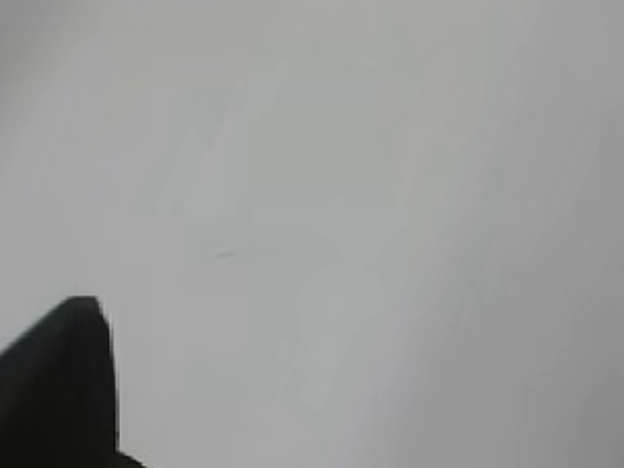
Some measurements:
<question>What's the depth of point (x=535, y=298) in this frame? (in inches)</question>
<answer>18.1 in</answer>
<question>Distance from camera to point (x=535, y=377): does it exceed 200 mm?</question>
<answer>Yes</answer>
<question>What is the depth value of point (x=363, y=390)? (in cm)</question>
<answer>44.9 cm</answer>
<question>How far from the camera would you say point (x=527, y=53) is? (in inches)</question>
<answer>20.0 in</answer>
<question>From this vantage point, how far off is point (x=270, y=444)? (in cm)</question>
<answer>44.3 cm</answer>
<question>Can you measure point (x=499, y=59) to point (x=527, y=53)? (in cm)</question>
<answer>1.5 cm</answer>
